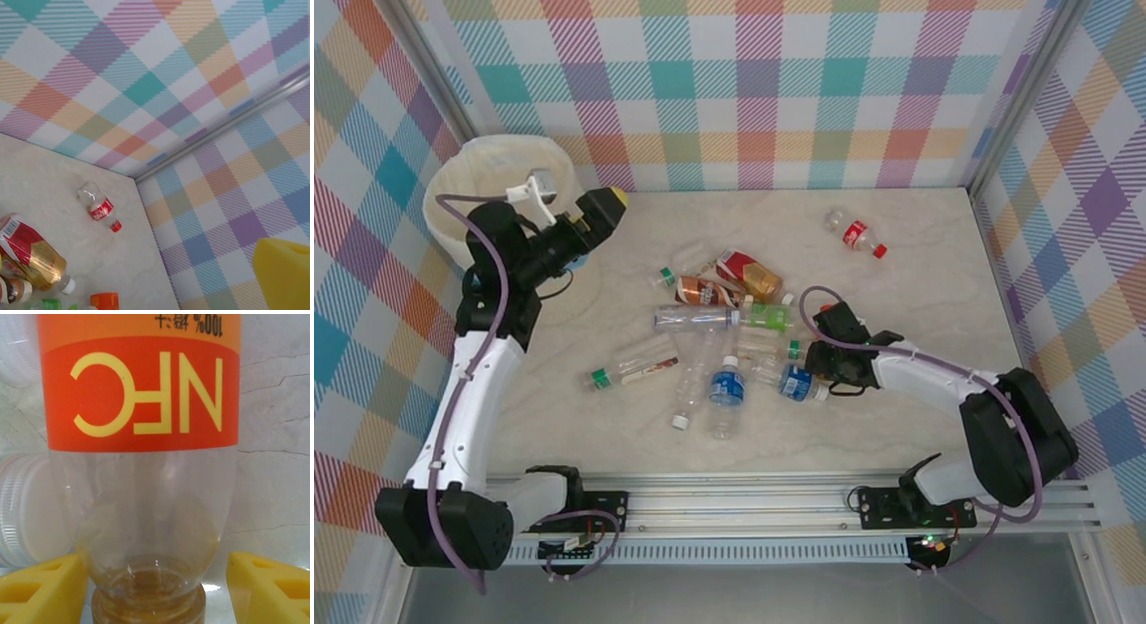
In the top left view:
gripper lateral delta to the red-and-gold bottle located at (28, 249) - left: 157 mm
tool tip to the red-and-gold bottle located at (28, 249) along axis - 238 mm
